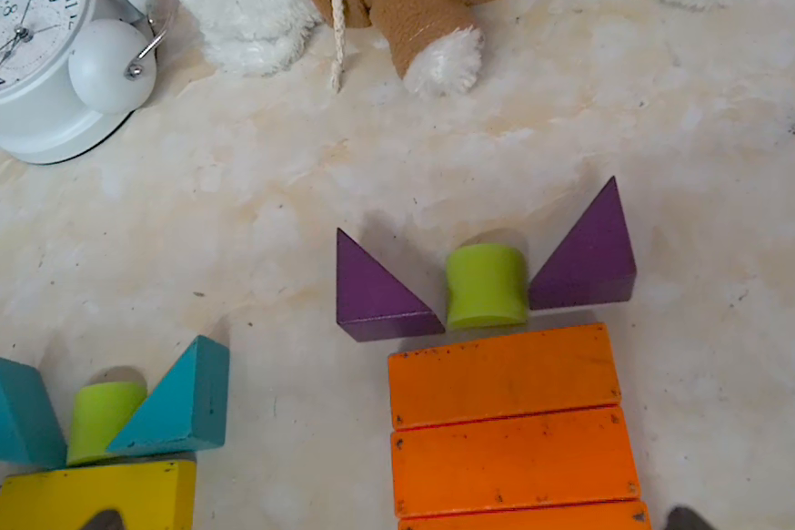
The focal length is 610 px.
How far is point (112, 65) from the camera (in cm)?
33.3
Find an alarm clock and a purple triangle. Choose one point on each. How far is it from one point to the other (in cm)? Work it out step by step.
Alarm clock: pixel (47, 39), depth ≈ 35.6 cm
Purple triangle: pixel (381, 312), depth ≈ 25.2 cm
Gap in the image plane ≈ 23.4 cm
Depth gap = 35.6 - 25.2 = 10.4 cm
Distance = sqrt(gap in the image plane^2 + depth gap^2) = sqrt(23.4^2 + 10.4^2) = 25.6 cm
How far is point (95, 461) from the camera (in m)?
0.278
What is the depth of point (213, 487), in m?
0.269
